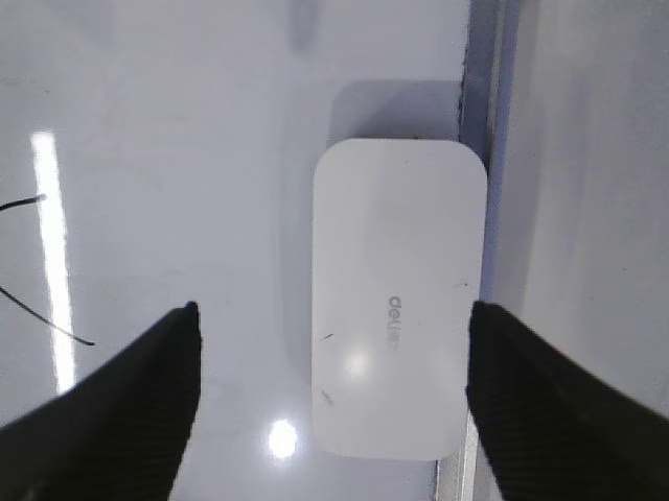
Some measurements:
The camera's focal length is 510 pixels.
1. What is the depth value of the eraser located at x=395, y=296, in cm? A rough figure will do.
It's about 19 centimetres away.
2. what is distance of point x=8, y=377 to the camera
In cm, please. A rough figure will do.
About 24 centimetres.
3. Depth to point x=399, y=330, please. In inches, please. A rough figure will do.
It's roughly 7 inches from the lens.
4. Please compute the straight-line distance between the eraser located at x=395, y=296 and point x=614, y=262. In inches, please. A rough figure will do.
It's about 4 inches.
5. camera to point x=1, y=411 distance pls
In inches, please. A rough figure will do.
It's about 10 inches away.
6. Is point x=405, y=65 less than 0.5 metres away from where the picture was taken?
Yes
